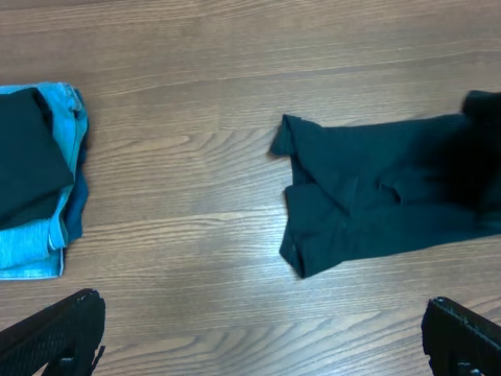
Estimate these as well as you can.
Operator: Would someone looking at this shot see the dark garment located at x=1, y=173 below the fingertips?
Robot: no
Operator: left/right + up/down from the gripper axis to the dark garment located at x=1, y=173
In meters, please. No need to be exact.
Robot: 0.30 m left, 0.08 m down
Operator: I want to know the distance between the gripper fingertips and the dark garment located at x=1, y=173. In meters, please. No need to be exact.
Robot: 0.42 m
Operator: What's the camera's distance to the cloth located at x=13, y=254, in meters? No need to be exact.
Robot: 0.40 m
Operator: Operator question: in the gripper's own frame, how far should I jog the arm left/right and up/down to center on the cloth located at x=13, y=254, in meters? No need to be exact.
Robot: 0.31 m left, 0.18 m down
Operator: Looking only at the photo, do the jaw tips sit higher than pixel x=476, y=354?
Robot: yes
